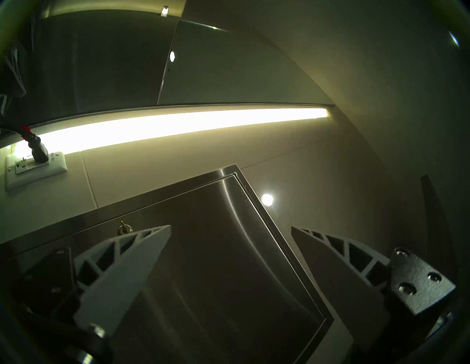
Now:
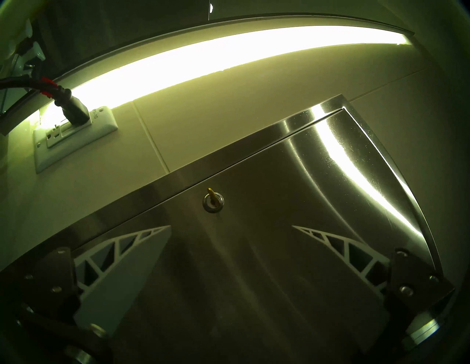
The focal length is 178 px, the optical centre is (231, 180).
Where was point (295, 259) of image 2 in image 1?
[180, 275]
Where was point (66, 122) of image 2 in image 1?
[31, 158]
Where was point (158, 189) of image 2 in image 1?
[88, 218]
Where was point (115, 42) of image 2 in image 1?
[77, 109]
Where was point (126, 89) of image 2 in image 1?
[78, 141]
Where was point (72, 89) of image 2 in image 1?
[40, 136]
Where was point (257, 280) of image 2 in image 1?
[149, 288]
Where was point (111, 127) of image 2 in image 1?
[62, 169]
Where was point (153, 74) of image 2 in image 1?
[100, 132]
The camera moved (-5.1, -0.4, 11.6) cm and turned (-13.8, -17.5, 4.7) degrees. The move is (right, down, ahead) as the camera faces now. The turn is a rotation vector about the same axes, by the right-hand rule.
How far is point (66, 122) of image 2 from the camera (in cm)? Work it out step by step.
In image 1: (31, 158)
Lens distortion: too large to triangulate
Estimated depth ~ 19.2 cm
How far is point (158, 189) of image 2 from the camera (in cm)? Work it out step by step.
In image 1: (88, 218)
Lens distortion: too large to triangulate
Estimated depth ~ 18.6 cm
